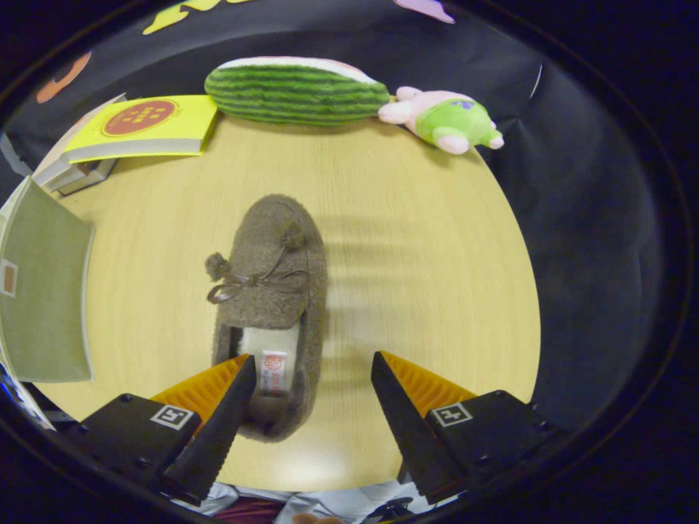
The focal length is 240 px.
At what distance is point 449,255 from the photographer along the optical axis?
280 millimetres

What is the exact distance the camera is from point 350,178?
30.4cm

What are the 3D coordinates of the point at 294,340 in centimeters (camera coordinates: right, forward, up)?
(-3.7, 15.6, -6.3)

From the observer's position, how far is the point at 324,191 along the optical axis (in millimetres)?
288

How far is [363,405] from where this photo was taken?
193 millimetres

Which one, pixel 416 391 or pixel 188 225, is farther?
pixel 188 225

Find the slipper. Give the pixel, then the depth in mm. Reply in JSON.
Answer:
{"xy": [269, 306], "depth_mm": 148}

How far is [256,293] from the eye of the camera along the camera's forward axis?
150 mm

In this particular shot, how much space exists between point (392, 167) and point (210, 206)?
263 mm

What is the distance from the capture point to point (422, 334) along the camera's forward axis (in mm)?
233

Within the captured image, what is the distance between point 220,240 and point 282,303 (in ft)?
0.470

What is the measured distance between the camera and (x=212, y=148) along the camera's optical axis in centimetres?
29.7

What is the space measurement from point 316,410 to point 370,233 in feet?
0.731

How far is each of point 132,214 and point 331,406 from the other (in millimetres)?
380

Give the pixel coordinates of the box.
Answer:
(42, 291)

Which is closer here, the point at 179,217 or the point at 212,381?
the point at 212,381

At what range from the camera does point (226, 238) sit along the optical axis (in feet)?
0.784

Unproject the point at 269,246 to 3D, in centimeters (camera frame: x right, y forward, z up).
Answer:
(-5.9, 17.0, 1.4)

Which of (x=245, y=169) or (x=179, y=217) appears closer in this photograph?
(x=179, y=217)
